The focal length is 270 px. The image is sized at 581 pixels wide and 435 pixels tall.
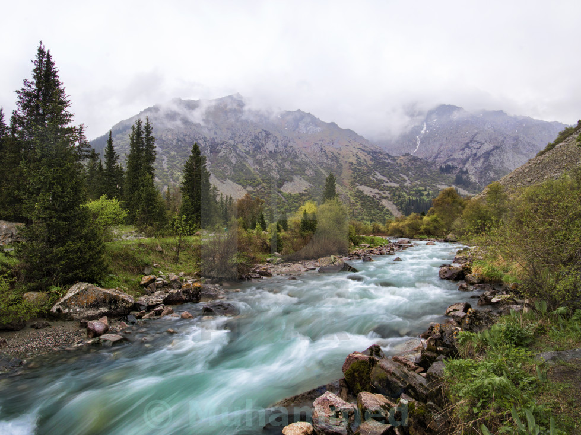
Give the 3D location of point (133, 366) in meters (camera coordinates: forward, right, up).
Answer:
(8.65, -5.21, -4.95)

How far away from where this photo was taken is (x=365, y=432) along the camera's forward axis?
16.0 ft

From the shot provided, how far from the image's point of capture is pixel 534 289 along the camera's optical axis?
9503 mm

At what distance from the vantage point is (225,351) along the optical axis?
33.5 feet

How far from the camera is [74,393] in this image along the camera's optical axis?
7.11m

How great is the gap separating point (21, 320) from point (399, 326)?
1528cm

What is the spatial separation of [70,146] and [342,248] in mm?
30216

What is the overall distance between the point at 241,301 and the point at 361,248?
3124 centimetres

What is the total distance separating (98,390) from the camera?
7359 millimetres

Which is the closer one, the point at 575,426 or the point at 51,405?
the point at 575,426

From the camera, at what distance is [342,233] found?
120 feet

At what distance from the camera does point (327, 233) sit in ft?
112

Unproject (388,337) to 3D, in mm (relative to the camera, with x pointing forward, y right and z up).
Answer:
(11202, 3924, -4883)

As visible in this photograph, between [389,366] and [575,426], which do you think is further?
[389,366]

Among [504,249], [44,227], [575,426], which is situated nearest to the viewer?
[575,426]

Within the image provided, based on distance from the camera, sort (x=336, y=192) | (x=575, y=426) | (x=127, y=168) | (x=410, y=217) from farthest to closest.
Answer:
(x=410, y=217), (x=336, y=192), (x=127, y=168), (x=575, y=426)

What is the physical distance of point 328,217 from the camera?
113ft

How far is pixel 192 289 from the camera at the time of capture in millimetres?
15377

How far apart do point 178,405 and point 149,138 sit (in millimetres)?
45753

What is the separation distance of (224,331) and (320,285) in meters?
9.90

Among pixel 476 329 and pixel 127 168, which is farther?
pixel 127 168

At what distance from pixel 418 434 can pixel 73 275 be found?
14.3 m

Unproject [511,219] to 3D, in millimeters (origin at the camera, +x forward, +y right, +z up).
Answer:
(10848, 8411, -89)
